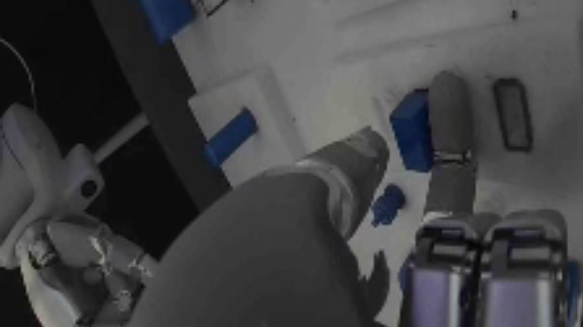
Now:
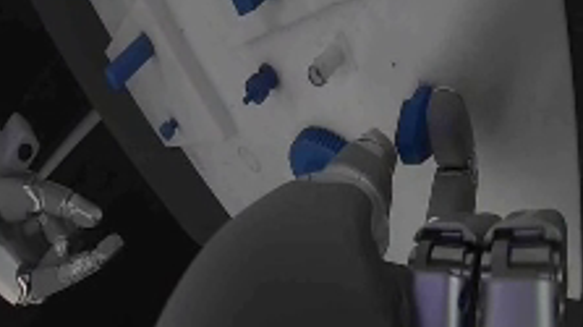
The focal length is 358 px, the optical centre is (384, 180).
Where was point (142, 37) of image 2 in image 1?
[245, 114]
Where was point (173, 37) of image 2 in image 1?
[284, 124]
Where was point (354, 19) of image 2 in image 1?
[518, 192]
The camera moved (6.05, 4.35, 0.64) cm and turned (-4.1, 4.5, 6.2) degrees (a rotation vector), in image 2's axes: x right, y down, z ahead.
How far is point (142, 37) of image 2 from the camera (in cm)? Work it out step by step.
In image 1: (245, 114)
Lens distortion: too large to triangulate
Estimated depth ≈ 22.5 cm
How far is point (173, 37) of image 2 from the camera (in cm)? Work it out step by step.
In image 1: (284, 124)
Lens distortion: too large to triangulate
Estimated depth ≈ 22.2 cm
